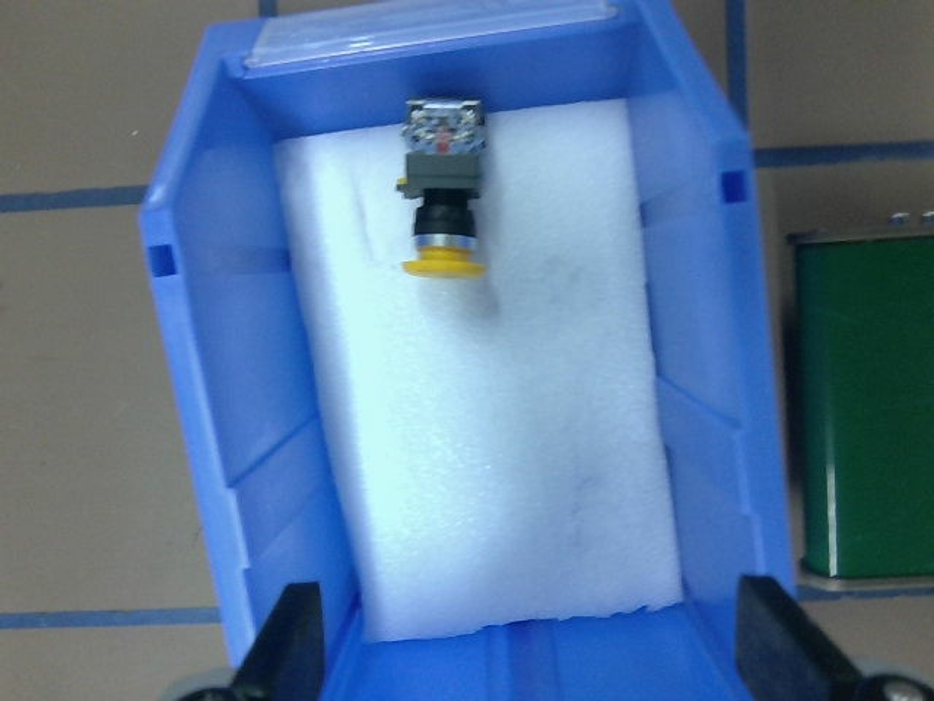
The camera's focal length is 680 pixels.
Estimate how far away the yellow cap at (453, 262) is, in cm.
32.5
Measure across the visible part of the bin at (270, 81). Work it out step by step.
Actual size ≈ 21.4 cm
Edge pixels: (175, 387), (768, 330)
Size in pixels = √((768 - 175)² + (387 - 330)²) = 596 px
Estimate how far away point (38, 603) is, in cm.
41.9
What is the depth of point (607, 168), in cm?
32.8
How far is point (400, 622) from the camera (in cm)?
36.5
